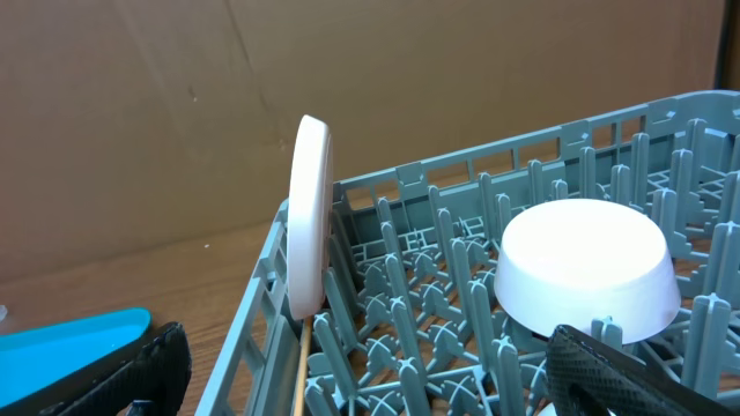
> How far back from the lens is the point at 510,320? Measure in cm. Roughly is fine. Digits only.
28
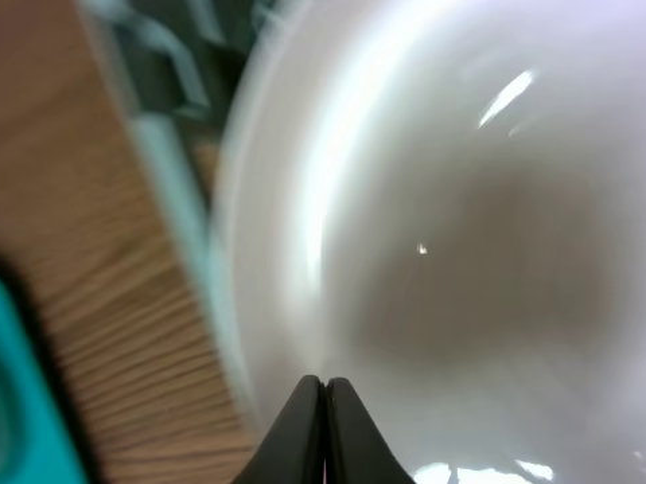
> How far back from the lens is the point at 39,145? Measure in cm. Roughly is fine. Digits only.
25
